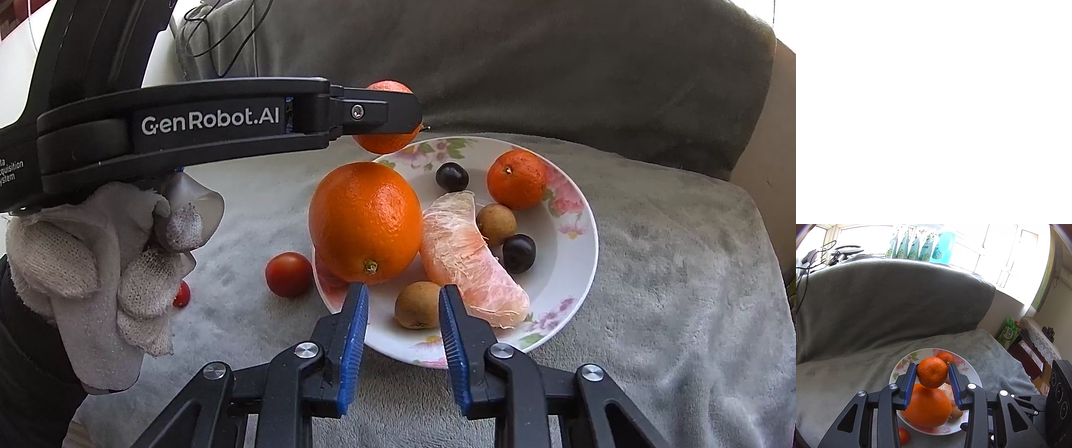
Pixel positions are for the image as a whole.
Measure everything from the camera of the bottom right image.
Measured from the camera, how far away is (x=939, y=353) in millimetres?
215

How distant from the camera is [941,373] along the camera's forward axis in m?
0.107

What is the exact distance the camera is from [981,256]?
100.2cm

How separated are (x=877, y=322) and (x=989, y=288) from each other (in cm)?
36.3

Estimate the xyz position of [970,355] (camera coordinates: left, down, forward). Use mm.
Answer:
(-106, 56, 297)

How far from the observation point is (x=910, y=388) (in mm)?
82

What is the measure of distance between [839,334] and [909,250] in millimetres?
529

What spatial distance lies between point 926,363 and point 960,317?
272mm

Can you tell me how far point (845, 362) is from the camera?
17.6cm

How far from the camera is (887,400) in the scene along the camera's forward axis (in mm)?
59

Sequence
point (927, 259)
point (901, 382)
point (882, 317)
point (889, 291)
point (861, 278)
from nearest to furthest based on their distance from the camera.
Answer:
point (901, 382)
point (861, 278)
point (889, 291)
point (882, 317)
point (927, 259)

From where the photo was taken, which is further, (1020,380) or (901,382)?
(1020,380)

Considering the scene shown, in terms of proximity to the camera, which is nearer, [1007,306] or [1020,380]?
[1020,380]

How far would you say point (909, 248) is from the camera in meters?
0.432

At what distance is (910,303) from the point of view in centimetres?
23.3

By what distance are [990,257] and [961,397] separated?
167.8 cm

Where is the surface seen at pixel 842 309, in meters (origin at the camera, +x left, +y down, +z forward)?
(0.180, -0.054, 0.153)
